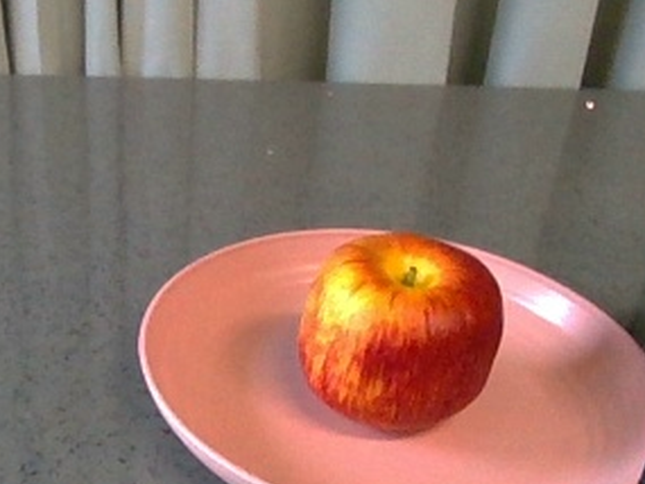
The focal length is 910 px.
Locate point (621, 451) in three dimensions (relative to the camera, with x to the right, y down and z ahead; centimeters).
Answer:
(10.4, 7.4, 33.9)

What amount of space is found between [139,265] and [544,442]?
208 mm

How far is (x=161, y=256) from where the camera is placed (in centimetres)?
46.2

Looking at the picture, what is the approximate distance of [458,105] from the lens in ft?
2.395

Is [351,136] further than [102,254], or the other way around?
[351,136]

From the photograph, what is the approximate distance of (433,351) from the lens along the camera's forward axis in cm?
31.4

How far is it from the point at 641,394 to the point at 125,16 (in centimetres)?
50.0

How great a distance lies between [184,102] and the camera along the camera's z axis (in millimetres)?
687

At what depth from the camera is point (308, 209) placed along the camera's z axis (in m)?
0.533

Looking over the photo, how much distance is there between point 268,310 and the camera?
0.408 m

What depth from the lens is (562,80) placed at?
0.781 metres

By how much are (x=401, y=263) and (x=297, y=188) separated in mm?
232

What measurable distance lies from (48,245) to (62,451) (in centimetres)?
16.9

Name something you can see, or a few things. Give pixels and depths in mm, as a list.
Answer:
- plate [345,471]: 322 mm
- apple [401,329]: 310 mm

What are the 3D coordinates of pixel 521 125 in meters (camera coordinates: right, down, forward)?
(0.142, -0.084, 0.697)

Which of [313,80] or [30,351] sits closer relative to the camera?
[30,351]

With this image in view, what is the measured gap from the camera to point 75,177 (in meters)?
0.543

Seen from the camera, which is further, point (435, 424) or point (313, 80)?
point (313, 80)
